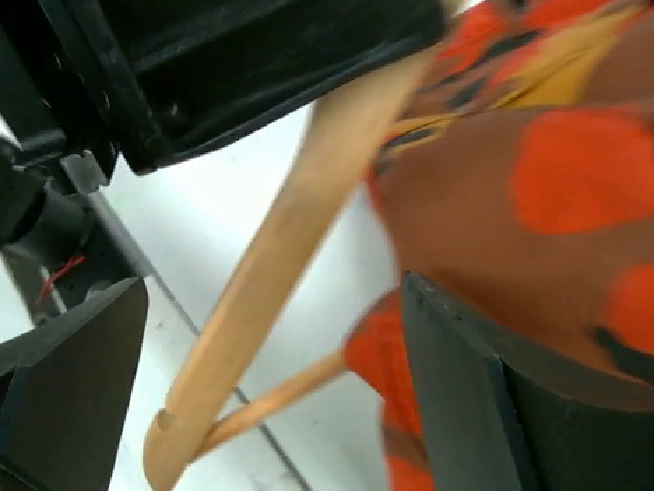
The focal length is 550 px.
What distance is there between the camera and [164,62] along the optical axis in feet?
0.38

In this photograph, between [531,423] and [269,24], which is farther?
[269,24]

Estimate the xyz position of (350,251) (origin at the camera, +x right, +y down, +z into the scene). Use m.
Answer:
(0.016, 0.004, 0.394)

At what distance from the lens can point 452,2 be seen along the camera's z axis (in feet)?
0.43

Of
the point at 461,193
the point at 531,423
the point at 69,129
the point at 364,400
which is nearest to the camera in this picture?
the point at 531,423

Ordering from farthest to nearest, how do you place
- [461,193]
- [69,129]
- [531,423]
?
[461,193] → [69,129] → [531,423]

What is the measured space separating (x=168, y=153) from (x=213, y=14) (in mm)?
31

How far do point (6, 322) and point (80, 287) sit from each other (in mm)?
88

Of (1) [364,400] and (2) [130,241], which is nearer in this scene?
(1) [364,400]

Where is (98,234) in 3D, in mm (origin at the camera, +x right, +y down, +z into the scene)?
(-206, -10, 486)

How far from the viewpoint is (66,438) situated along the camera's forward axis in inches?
3.80

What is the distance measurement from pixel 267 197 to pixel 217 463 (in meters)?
0.20

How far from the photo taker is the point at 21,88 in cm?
9.7

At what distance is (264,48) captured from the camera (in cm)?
12.1

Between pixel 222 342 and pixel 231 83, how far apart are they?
0.318 ft

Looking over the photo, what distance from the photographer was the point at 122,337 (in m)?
0.13

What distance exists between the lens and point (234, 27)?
117 mm

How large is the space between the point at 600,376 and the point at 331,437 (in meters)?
0.28

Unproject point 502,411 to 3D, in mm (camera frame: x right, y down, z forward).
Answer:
(25, 24, 82)

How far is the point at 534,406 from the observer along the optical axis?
72 mm

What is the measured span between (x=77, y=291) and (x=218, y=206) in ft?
0.48

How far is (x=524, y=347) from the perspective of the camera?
97mm

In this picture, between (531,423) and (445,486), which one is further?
(445,486)
